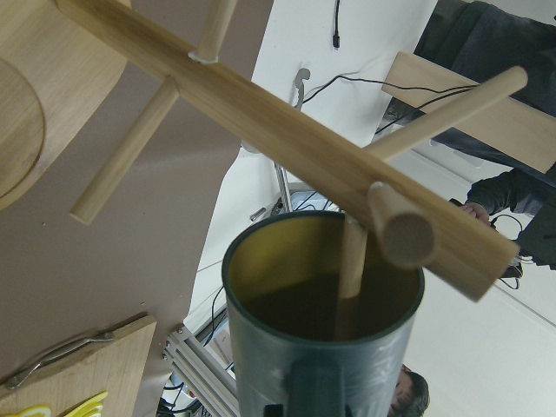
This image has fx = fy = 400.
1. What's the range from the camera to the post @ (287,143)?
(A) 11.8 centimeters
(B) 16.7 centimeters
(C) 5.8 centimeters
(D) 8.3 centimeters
B
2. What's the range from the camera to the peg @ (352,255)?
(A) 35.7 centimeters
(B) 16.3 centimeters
B
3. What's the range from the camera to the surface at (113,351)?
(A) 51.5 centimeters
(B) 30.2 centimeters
A
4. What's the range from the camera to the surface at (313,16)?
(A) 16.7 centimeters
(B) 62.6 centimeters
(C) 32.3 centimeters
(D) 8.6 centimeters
B
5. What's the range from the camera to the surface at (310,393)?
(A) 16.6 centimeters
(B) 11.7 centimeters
B
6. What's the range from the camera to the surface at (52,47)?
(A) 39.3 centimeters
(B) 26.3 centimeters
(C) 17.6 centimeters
B
